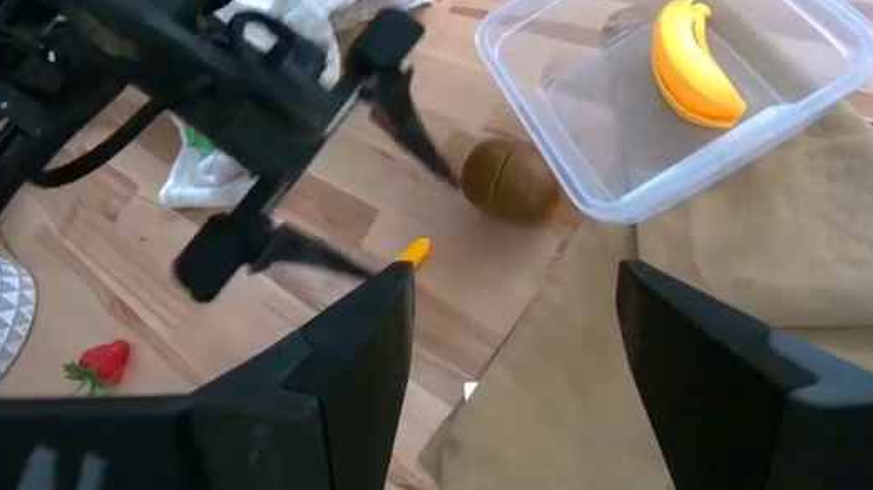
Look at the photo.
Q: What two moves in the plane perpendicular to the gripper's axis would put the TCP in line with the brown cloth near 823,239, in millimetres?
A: Right by 186 mm, down by 76 mm
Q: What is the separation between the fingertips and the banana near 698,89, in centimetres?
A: 26.2 cm
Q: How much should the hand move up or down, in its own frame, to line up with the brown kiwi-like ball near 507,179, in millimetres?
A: Down by 60 mm
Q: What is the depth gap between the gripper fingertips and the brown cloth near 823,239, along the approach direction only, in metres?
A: 0.177 m
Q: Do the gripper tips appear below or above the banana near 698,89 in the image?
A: Below
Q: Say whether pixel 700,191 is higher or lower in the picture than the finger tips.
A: Higher
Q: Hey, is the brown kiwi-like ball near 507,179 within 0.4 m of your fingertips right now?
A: Yes
